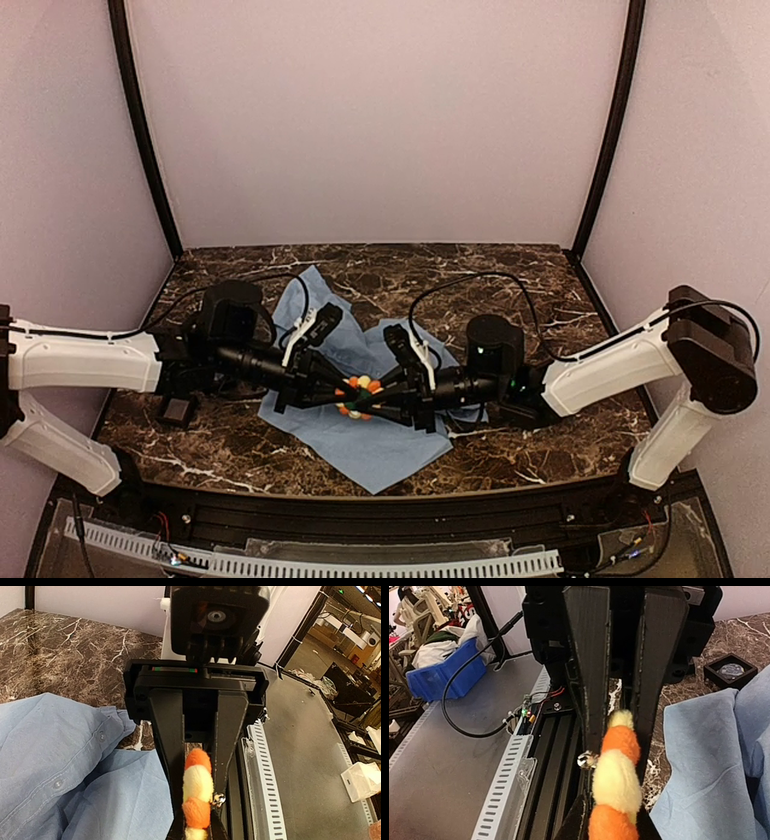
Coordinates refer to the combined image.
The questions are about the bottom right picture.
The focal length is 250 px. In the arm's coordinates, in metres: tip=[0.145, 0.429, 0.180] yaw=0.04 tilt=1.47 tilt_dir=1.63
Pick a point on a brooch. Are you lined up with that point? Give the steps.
Brooch: at (586, 760)
Going straight down, the gripper lands at: (609, 805)
Error right in the image ≈ -0.001 m
Error up in the image ≈ -0.002 m
Image right, in the arm's axes = (cos(yaw), sin(yaw)) = (cos(0.04), sin(0.04)) = (0.999, 0.040)
Image up, in the arm's axes = (-sin(yaw), cos(yaw)) = (-0.040, 0.999)
Move = error right × image right + error up × image up = -0.001 × (0.999, 0.040) + (-0.002) × (-0.040, 0.999) = (-0.001, -0.002) m
Goal = tip + move = (0.145, 0.429) + (-0.001, -0.002) = (0.144, 0.427) m
Distance to move = √((-0.001)² + (-0.002)²) = 0.002 m
Lined up (within 0.02 m)? 0.002 < 0.02, so yes
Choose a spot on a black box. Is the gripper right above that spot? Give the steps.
Black box: at (732, 670)
Going straight down, the gripper lands at: (609, 805)
Error right in the image ≈ 0.182 m
Error up in the image ≈ 0.285 m
Image right, in the arm's axes = (cos(yaw), sin(yaw)) = (cos(0.04), sin(0.04)) = (0.999, 0.040)
Image up, in the arm's axes = (-sin(yaw), cos(yaw)) = (-0.040, 0.999)
Move = error right × image right + error up × image up = 0.182 × (0.999, 0.040) + 0.285 × (-0.040, 0.999) = (0.170, 0.292) m
Goal = tip + move = (0.145, 0.429) + (0.170, 0.292) = (0.315, 0.721) m
Distance to move = √(0.170² + 0.292²) = 0.338 m
Lined up (within 0.02 m)? 0.338 ≥ 0.02, so no
